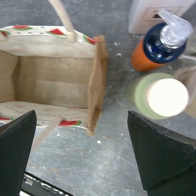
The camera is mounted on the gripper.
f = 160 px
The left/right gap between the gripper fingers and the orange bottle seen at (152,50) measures 9.4 centimetres to the right.
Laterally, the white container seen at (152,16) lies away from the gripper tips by 11.5 centimetres to the right.
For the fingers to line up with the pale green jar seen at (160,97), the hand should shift 9.8 centimetres to the right.
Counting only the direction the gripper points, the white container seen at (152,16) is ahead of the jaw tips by 18.1 centimetres.
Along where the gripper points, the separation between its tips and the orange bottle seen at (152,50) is 9.9 centimetres.
